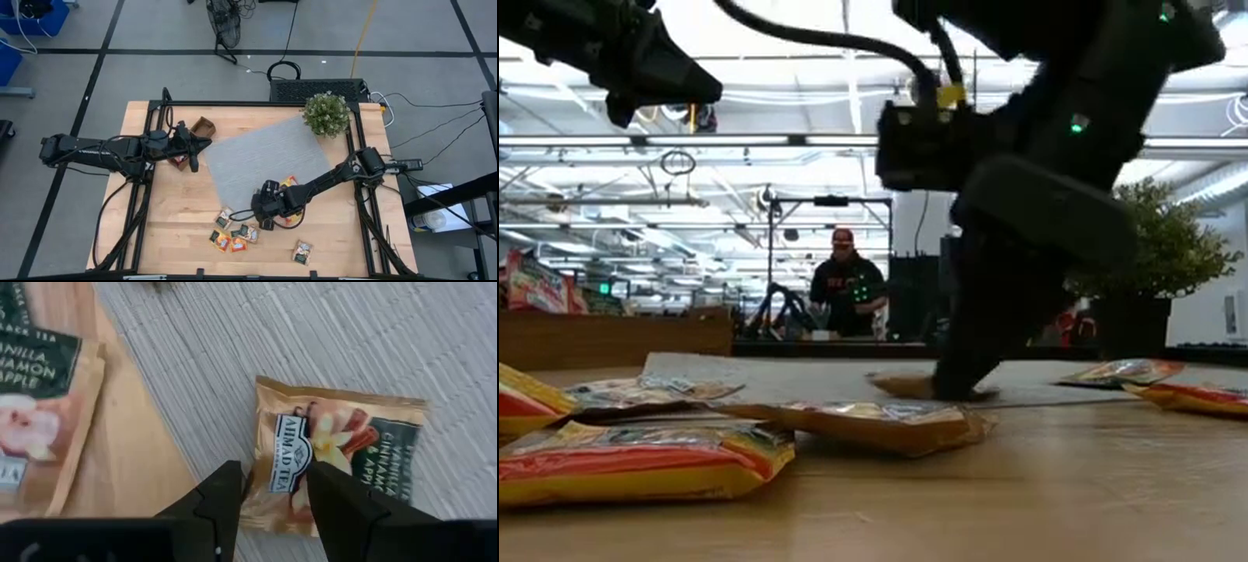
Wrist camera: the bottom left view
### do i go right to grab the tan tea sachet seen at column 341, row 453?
Yes.

